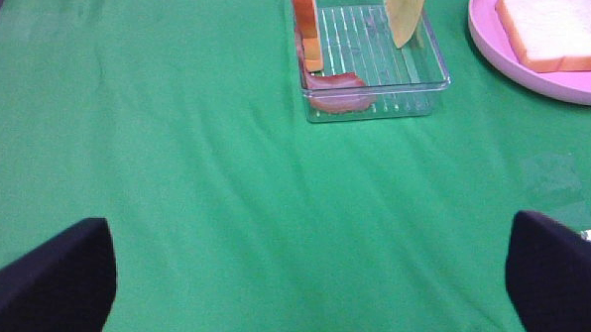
[request] Give me the range from the camera to the green cloth near [291, 248]. Report lengths in millimeters.
[reply] That's 380mm.
[request] On which side, left or right, of the fingers is the green cloth near [291, 248]?
[reply] I'd say left.
